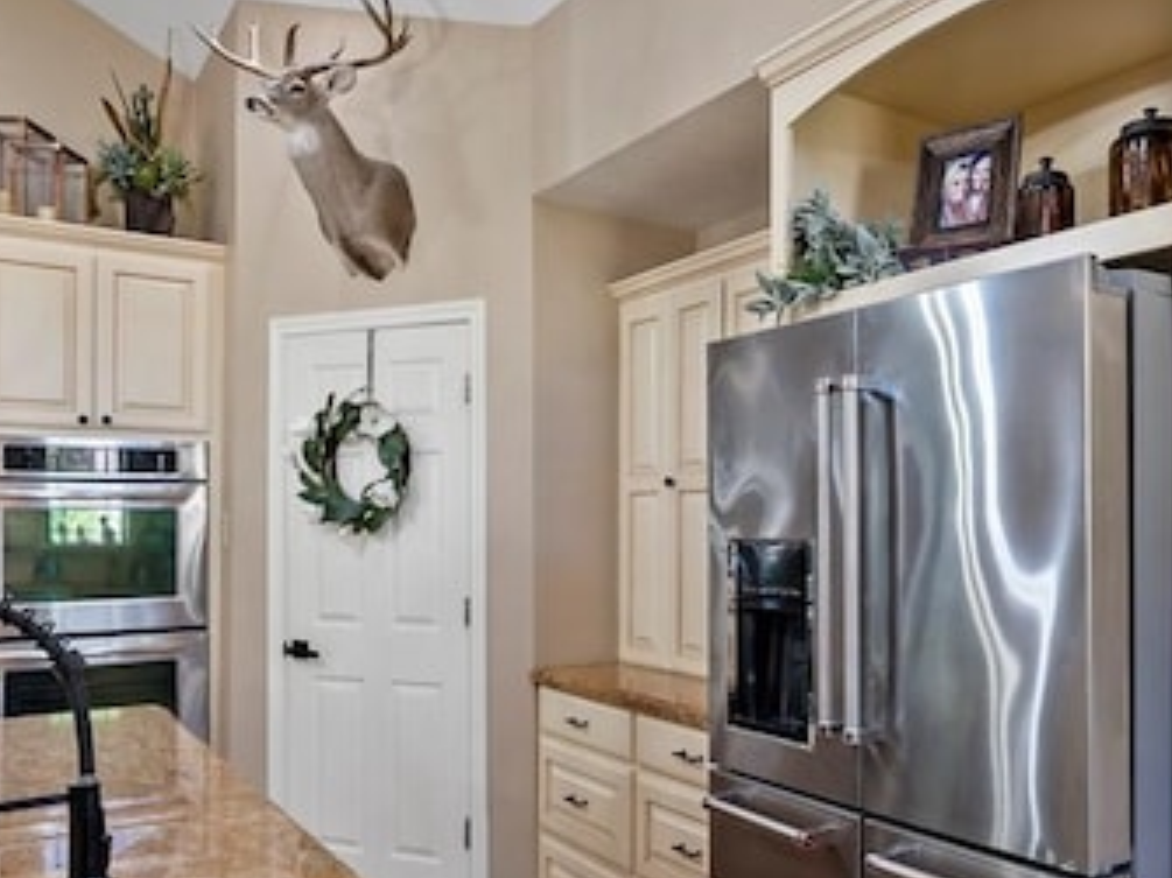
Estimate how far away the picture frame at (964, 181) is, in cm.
205.9
